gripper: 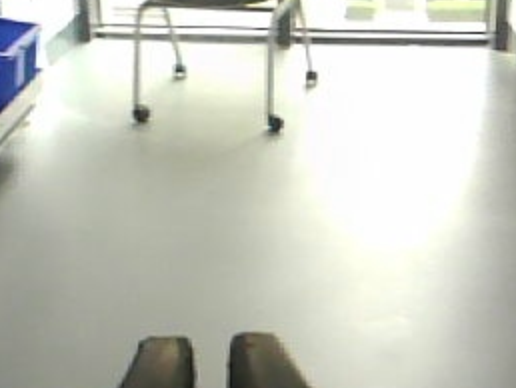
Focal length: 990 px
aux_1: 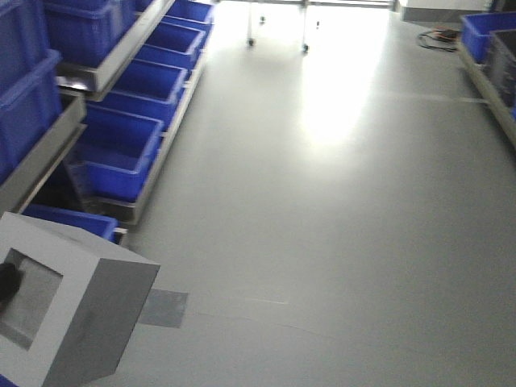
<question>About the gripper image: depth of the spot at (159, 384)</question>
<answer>Approximately 0.10 m</answer>
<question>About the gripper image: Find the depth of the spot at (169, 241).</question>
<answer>Approximately 2.30 m</answer>
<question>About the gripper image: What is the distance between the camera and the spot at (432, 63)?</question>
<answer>Approximately 3.55 m</answer>
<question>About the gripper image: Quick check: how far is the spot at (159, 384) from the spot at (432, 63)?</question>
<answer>Approximately 3.55 m</answer>
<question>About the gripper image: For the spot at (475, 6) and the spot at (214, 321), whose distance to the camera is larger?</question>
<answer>The spot at (475, 6)</answer>
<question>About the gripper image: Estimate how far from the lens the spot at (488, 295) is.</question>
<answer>Approximately 2.07 m</answer>
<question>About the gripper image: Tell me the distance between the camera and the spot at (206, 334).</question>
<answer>Approximately 1.92 m</answer>
